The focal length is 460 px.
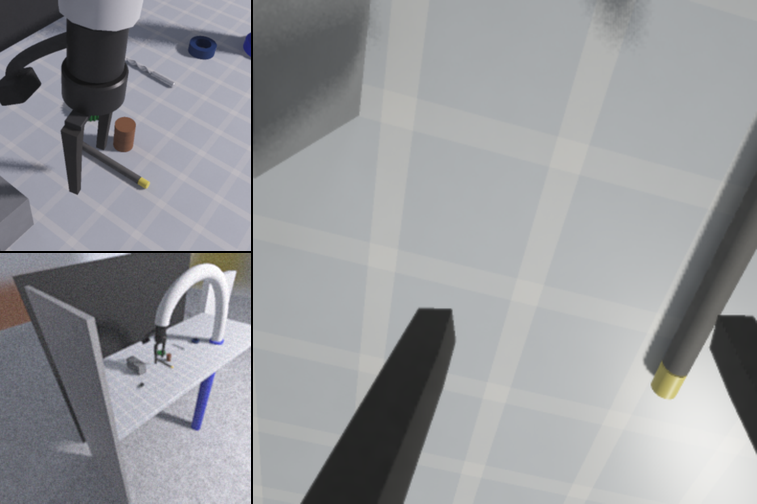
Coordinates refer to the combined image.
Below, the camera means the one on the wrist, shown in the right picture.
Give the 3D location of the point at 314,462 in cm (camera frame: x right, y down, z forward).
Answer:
(-9.8, 10.9, 24.4)

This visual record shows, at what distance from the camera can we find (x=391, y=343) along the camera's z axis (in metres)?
0.20

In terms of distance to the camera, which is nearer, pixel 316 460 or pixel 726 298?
pixel 726 298

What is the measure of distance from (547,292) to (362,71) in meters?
0.10

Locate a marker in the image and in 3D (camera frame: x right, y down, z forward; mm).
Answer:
[754,214], at (80, -12, 142)

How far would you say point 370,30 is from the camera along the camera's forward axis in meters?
0.14

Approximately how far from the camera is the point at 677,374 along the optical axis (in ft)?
0.58

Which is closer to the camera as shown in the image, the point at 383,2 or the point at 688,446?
the point at 383,2

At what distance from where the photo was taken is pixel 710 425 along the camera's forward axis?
204mm

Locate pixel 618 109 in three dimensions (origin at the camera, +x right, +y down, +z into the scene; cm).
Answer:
(3.5, -4.4, 14.1)

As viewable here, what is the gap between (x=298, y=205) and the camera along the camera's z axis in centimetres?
17.0

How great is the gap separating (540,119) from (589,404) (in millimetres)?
129

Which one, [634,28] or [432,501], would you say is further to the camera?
[432,501]

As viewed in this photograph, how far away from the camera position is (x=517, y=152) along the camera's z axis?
151mm

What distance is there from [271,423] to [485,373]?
11.4 centimetres

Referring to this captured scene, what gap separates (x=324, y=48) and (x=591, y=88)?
0.07 m

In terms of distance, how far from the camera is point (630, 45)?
0.13 meters

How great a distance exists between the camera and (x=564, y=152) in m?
0.15
